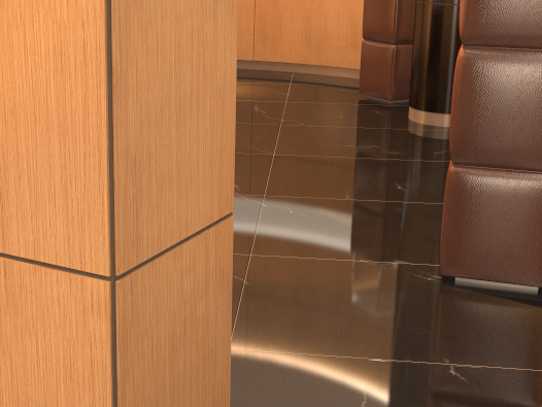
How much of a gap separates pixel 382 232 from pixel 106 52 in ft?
11.4

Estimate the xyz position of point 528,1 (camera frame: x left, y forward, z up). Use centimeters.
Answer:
(-98, 359, 78)

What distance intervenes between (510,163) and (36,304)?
2.71m

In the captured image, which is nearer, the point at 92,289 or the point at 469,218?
the point at 92,289

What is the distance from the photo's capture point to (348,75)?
951cm

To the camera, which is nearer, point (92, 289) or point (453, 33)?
point (92, 289)

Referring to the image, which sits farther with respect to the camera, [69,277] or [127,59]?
[69,277]

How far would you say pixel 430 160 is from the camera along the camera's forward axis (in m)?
6.14

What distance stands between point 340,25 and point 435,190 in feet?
14.1

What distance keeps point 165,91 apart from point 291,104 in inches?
259

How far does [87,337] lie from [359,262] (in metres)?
2.87

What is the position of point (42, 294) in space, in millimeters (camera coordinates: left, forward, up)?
(366, 1444, -146)

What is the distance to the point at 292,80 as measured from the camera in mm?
9235

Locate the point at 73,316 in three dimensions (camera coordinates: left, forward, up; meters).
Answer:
(0.31, 1.43, -0.18)

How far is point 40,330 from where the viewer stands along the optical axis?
4.81 feet

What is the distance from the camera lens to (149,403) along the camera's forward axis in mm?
1534

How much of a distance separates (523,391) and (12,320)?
2080 mm

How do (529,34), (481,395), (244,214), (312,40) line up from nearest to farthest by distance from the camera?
(481,395)
(529,34)
(244,214)
(312,40)

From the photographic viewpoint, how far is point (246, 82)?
9043 mm

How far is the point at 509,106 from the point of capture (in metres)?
3.71

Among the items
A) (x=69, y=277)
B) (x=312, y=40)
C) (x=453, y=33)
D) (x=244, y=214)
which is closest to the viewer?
(x=69, y=277)

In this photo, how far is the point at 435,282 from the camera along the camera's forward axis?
4.00 metres

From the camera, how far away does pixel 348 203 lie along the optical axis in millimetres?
5111
